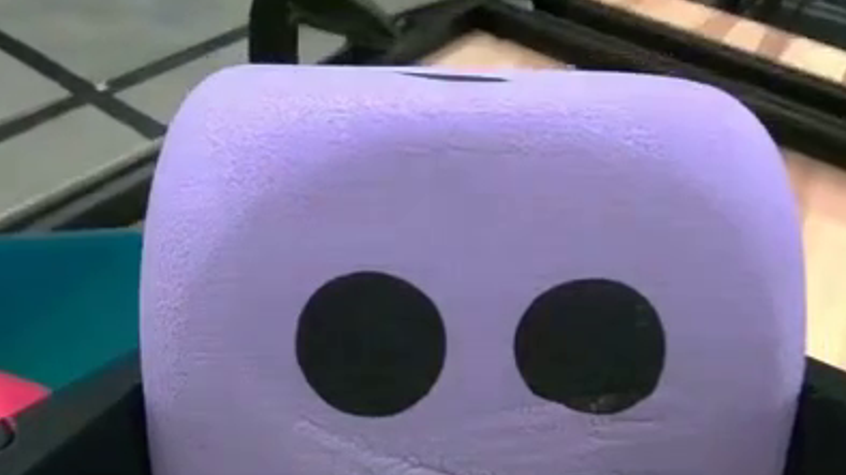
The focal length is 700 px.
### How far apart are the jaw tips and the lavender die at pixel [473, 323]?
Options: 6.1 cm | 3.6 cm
3.6 cm

